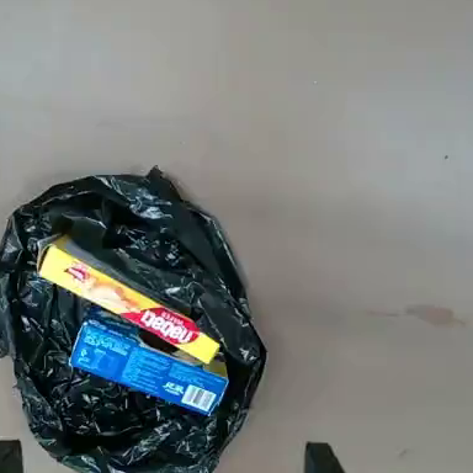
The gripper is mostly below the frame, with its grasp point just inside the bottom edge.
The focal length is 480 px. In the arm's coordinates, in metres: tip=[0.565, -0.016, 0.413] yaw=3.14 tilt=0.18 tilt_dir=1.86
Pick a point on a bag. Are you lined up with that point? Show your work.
Bag: at (147, 448)
Going straight down, the gripper lands at: (171, 246)
Gap right in the image ≈ -0.035 m
Gap up in the image ≈ -0.252 m
Image right, in the arm's axes = (cos(yaw), sin(yaw)) = (cos(3.14), sin(3.14)) = (-1.000, 0.002)
Image up, in the arm's axes = (-sin(yaw), cos(yaw)) = (-0.002, -1.000)
Move = gap right · image right + gap up · image up = -0.035 · (-1.000, 0.002) + (-0.252) · (-0.002, -1.000) = (0.036, 0.252) m
Goal = tip + move = (0.565, -0.016) + (0.036, 0.252) = (0.601, 0.236) m
Distance to move = √(0.036² + 0.252²) = 0.255 m
Lined up (within 0.02 m)? 0.255 ≥ 0.02, so no
